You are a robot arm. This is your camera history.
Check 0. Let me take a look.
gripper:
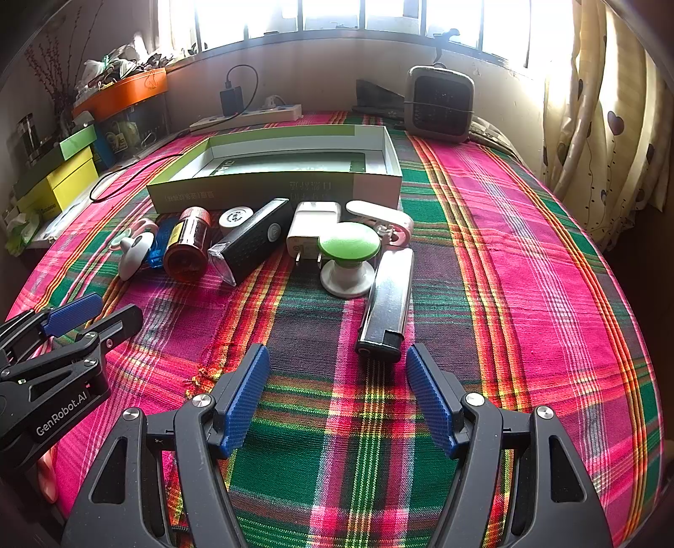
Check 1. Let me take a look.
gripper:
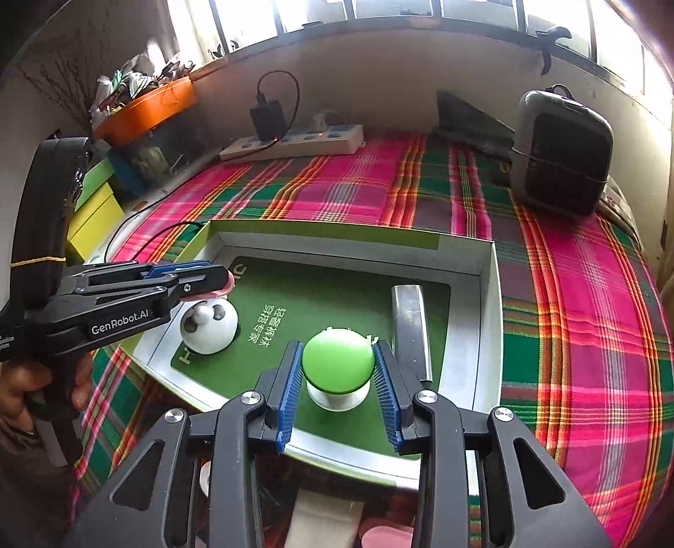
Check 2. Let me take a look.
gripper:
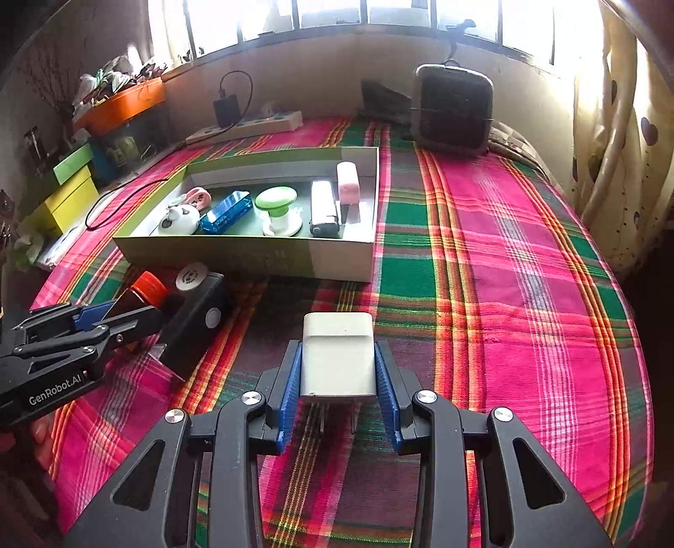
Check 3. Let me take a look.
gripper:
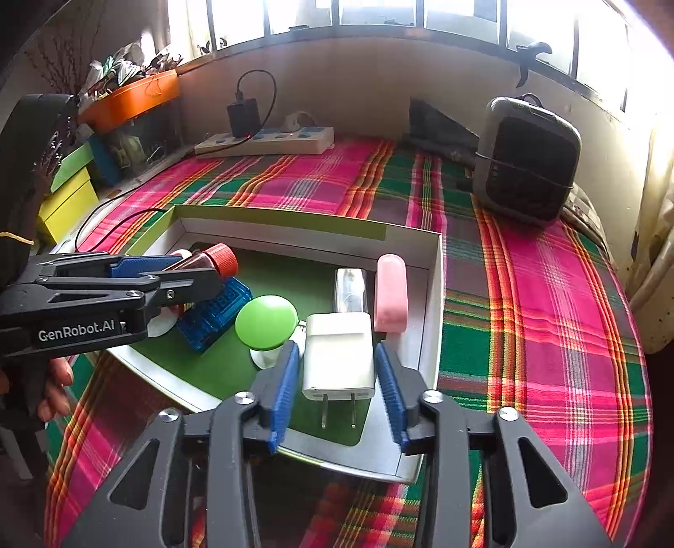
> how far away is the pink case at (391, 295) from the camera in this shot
14.4cm
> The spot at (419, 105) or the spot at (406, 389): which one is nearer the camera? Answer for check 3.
The spot at (406, 389)
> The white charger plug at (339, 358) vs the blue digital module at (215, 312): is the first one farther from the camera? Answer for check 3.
No
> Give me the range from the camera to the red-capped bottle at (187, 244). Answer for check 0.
13.9cm
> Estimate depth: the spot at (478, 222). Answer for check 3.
23.4cm
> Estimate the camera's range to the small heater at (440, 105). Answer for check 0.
32.4cm
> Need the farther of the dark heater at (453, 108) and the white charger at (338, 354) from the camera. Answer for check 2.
The dark heater
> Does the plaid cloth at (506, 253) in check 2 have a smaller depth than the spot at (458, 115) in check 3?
Yes
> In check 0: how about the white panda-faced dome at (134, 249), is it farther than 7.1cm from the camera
Yes
